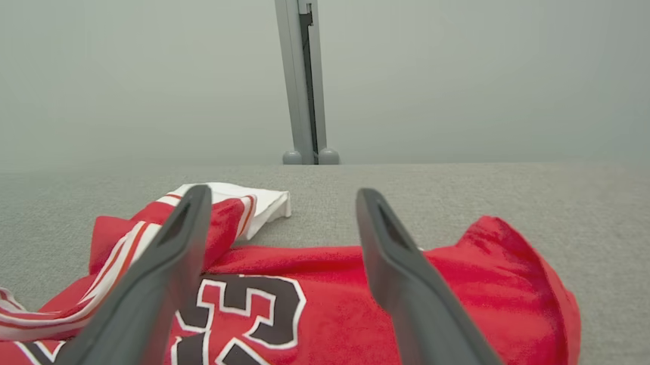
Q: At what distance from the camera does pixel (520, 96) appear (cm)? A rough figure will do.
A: Pixel (520, 96) sits about 62cm away.
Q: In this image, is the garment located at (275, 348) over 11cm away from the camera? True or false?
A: True
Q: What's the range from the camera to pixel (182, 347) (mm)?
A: It's 176mm away.
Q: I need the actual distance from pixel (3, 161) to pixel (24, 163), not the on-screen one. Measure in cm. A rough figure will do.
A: Roughly 7cm in a straight line.
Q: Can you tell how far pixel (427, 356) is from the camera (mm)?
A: Roughly 66mm.
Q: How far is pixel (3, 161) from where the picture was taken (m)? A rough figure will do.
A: 0.83m or so.
